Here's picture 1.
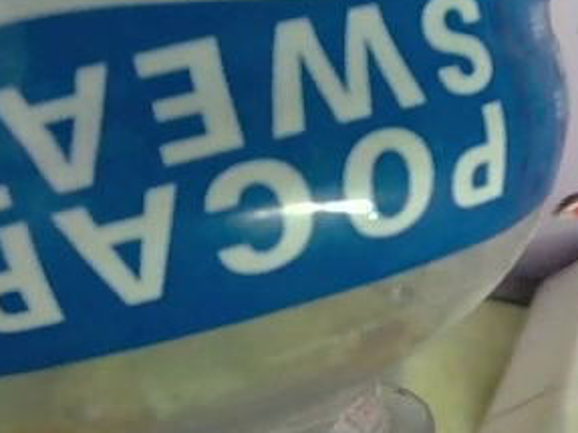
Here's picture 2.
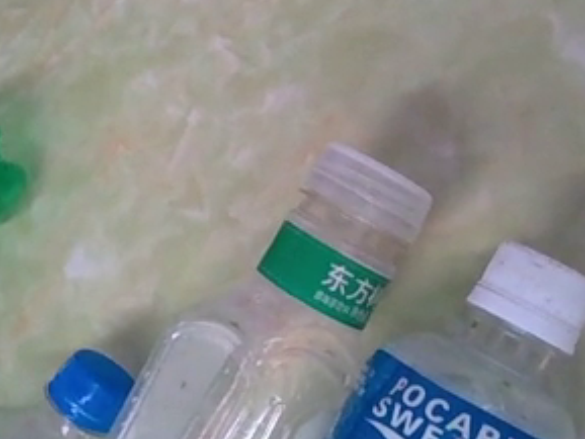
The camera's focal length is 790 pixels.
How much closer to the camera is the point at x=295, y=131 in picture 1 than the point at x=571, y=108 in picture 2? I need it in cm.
20.0cm
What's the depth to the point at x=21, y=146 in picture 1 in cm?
approximately 5.5cm
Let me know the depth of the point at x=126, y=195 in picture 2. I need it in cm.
approximately 35.7cm
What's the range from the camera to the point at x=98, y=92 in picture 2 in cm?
approximately 38.7cm
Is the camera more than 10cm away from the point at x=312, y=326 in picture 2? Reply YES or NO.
YES
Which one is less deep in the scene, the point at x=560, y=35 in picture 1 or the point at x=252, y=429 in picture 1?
the point at x=252, y=429 in picture 1
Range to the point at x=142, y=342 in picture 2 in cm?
approximately 32.9cm
